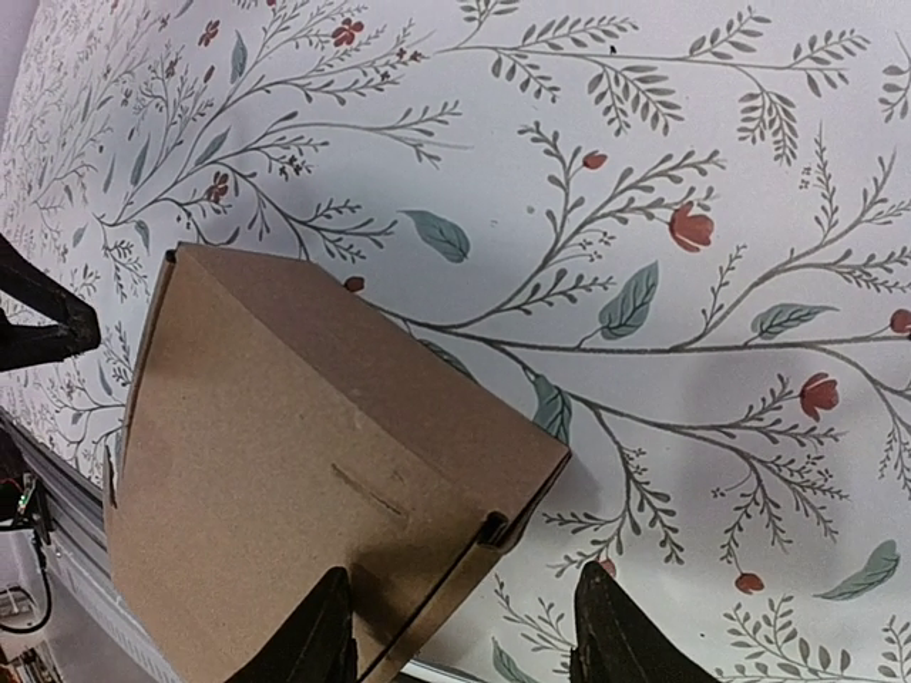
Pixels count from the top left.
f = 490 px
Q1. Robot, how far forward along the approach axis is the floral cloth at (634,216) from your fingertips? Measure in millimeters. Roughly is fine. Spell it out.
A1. sixty-one millimetres

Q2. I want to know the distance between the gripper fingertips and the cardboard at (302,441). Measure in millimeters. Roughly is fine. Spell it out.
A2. forty-six millimetres

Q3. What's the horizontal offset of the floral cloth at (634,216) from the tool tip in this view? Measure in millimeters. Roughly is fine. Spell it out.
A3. right: forty-six millimetres

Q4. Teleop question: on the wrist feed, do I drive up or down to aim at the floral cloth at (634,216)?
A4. up

